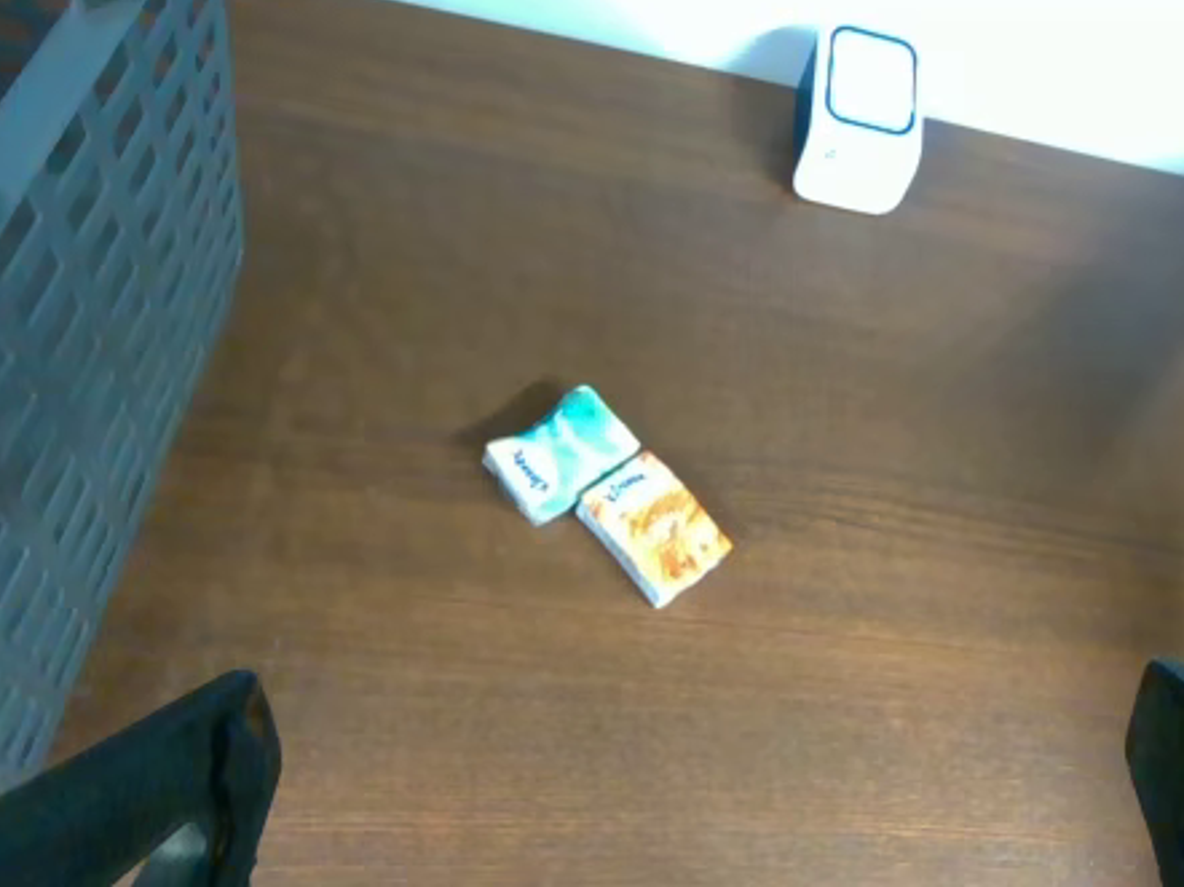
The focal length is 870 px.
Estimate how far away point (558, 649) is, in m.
0.464
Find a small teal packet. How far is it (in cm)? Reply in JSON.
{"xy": [561, 456], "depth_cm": 48.6}
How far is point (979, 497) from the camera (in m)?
0.587
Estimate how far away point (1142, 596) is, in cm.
58.0
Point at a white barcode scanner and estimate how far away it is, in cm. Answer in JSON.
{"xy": [858, 108], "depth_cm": 65.5}
